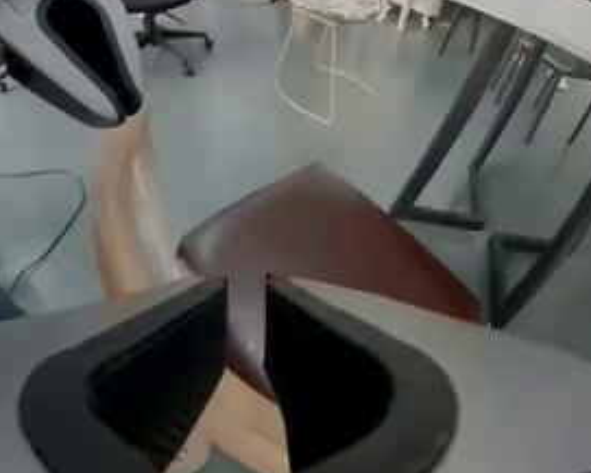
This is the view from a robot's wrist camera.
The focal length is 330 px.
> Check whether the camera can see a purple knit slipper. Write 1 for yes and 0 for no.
0
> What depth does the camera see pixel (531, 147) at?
Depth: 1.45m.
